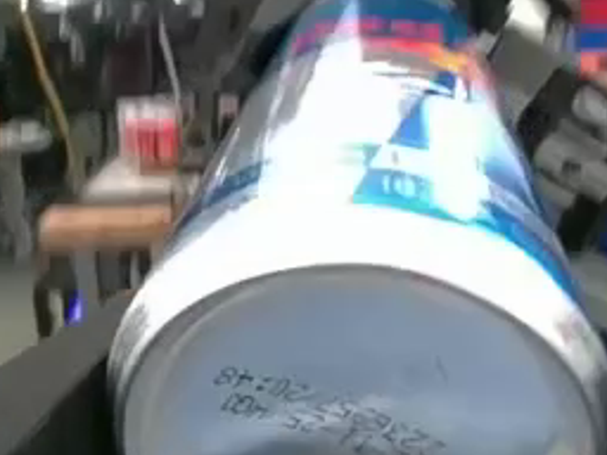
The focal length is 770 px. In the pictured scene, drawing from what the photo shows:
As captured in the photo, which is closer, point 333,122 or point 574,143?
point 333,122

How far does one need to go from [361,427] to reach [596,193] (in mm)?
215

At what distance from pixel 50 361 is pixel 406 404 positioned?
37 millimetres

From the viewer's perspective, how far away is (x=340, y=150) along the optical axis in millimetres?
88

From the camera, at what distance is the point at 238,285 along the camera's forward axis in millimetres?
74

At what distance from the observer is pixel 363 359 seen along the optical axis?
77mm

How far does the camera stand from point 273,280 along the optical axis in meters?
0.074

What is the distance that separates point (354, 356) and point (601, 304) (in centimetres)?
4.1

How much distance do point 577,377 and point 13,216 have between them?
3873mm

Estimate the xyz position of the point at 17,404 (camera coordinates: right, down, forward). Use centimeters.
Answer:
(-2.6, 1.6, 7.1)

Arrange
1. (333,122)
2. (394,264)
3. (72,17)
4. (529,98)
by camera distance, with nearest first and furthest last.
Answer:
(394,264) → (333,122) → (529,98) → (72,17)

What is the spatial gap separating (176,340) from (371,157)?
2.9cm

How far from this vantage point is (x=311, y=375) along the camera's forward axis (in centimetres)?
7.8

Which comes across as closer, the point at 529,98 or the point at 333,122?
the point at 333,122

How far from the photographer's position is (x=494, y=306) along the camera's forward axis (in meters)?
0.074

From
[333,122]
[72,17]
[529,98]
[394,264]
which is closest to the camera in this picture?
[394,264]

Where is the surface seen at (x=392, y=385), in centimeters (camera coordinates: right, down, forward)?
(0.9, 1.6, 7.9)

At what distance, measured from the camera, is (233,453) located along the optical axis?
83mm

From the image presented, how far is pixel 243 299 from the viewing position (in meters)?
0.075

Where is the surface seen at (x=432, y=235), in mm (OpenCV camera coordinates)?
(13, 1, 75)

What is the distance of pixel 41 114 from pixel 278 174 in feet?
12.604

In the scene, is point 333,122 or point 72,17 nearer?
point 333,122

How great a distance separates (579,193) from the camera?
27.2 centimetres
